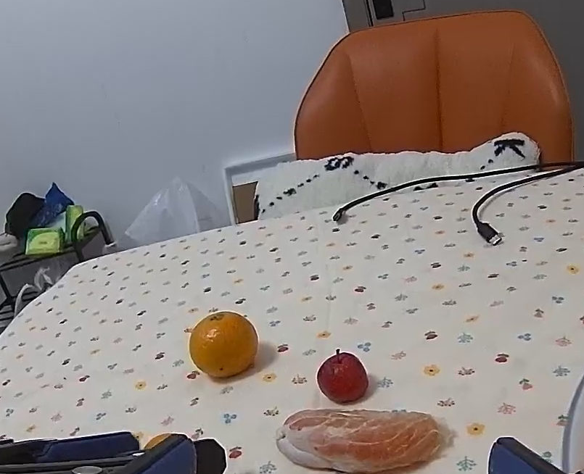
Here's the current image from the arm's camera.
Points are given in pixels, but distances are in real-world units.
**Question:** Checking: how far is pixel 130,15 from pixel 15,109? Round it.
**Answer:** Approx. 0.6 m.

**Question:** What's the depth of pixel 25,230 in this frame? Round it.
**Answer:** Approx. 1.8 m.

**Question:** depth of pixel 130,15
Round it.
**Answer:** Approx. 1.7 m.

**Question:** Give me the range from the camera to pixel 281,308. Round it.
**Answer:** Approx. 0.4 m.

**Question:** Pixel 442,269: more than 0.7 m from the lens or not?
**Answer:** No.

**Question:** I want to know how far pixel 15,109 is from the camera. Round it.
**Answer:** Approx. 1.8 m.

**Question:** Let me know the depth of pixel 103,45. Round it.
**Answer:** Approx. 1.7 m.

